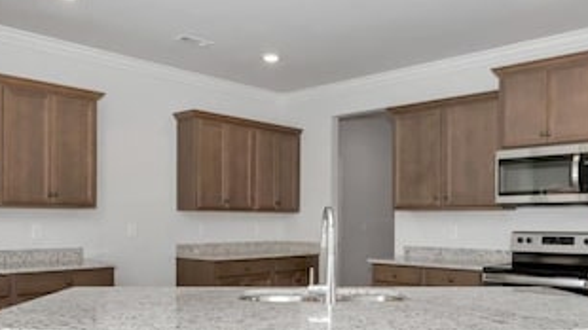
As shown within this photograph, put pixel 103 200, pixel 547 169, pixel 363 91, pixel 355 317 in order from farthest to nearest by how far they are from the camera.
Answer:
pixel 363 91 → pixel 103 200 → pixel 547 169 → pixel 355 317

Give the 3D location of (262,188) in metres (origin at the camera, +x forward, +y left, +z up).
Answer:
(5.98, 0.31, -0.25)

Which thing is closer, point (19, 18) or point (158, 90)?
point (19, 18)

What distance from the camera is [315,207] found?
251 inches

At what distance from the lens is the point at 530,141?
170 inches

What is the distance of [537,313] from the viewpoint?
6.46 feet

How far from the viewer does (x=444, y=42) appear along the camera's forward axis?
480cm

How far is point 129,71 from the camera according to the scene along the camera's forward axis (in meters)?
5.41

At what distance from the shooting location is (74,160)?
466 centimetres

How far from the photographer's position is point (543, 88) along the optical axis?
4294 mm

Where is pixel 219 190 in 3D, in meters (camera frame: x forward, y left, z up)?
(5.58, 0.70, -0.25)

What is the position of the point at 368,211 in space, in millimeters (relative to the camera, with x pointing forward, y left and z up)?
(6817, -870, -551)

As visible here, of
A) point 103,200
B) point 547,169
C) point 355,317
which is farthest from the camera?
point 103,200

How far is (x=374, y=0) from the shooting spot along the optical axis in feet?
12.9

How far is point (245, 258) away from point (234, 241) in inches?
27.9

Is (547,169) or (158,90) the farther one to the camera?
(158,90)

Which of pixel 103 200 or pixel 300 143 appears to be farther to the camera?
pixel 300 143

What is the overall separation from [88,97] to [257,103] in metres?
2.13

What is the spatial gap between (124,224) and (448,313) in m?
3.85

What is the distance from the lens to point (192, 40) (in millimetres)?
4797

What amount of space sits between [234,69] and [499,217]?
2745 mm

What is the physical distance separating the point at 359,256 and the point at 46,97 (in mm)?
3788

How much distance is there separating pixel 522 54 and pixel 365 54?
1.27 meters
